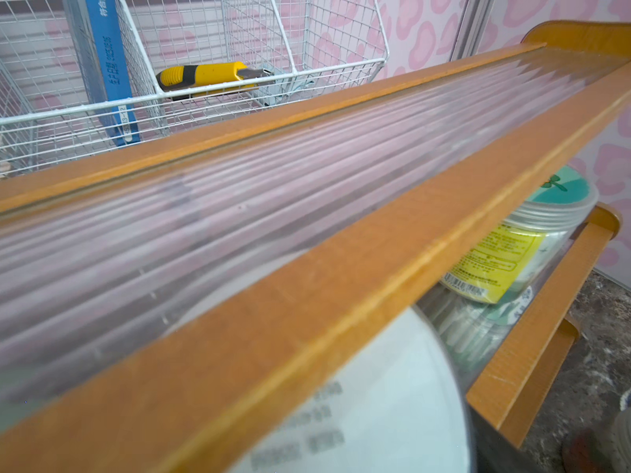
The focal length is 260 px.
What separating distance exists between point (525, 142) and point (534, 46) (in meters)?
0.223

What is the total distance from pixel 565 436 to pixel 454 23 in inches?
24.14

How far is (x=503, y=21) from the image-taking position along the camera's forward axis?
521mm

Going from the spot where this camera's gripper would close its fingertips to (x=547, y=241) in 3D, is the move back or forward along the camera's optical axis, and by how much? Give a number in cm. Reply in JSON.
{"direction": "forward", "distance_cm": 7.6}

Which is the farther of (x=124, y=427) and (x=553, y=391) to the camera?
(x=553, y=391)

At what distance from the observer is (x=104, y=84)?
0.574ft

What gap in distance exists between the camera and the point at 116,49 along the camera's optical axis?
6.69 inches

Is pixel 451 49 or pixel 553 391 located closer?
pixel 553 391

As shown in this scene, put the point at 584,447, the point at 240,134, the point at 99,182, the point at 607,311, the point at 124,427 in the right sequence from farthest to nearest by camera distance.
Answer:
the point at 607,311, the point at 584,447, the point at 240,134, the point at 99,182, the point at 124,427

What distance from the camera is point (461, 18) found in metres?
0.514

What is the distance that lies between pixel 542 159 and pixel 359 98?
9.2 cm

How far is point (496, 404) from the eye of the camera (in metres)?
0.161

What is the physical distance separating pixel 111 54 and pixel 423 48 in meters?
0.519

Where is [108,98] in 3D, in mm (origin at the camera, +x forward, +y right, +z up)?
(180, -149, 93)

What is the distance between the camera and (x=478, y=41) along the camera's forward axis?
548mm

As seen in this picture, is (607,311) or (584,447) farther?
(607,311)

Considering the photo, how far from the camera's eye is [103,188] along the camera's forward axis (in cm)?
9.5

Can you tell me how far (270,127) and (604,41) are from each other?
298 mm

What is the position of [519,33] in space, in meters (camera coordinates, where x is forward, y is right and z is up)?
(0.510, 0.373, 0.350)

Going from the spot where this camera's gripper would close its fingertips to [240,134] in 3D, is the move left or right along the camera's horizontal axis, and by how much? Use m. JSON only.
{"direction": "left", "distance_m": 0.029}

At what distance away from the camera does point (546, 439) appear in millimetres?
300

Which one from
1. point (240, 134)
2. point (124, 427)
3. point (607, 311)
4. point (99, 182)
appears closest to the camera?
point (124, 427)

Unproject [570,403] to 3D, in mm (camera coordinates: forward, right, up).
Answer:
(325, 294, -181)

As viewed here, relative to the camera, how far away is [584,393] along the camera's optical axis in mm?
333

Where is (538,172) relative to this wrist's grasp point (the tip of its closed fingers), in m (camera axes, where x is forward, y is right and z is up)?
(0.002, 0.084, 0.071)

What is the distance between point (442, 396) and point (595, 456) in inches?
13.21

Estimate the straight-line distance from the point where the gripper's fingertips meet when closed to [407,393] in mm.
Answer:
44
